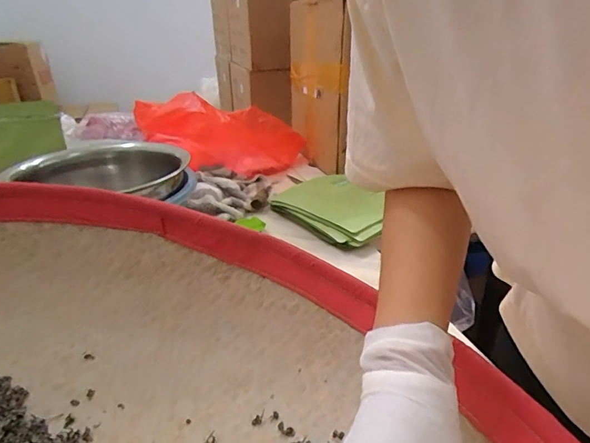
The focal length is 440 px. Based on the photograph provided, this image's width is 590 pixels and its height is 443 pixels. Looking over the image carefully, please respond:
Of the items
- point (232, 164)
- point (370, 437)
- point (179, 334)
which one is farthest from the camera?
point (232, 164)

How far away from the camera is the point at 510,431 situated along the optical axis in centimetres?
33.7

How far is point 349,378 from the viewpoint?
1.460 feet

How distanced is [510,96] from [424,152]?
0.10 meters

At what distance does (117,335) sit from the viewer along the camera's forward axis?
0.51 metres

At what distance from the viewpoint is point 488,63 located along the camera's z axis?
0.21 m

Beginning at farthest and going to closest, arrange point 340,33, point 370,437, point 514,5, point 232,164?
point 232,164, point 340,33, point 370,437, point 514,5

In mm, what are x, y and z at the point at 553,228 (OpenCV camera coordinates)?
(127, 3, 213)

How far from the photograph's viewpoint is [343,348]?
0.47 m

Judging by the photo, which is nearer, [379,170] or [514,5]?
[514,5]

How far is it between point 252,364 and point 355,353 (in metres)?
0.11

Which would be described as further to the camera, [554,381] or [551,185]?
[554,381]

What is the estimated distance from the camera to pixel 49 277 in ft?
1.71

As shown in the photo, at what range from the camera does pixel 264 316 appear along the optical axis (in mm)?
517

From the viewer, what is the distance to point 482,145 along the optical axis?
0.743 feet

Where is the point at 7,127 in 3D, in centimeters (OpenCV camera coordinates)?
(-55.6, -18.2, 84.6)

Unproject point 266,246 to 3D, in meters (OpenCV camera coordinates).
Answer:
(-0.035, 0.031, 0.539)

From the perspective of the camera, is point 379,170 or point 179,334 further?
point 179,334

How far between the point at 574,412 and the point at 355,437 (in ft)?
0.83

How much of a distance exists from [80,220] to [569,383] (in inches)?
21.63

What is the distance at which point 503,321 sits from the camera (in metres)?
0.46

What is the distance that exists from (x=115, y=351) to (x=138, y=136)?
1331 millimetres

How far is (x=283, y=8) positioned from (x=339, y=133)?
584mm
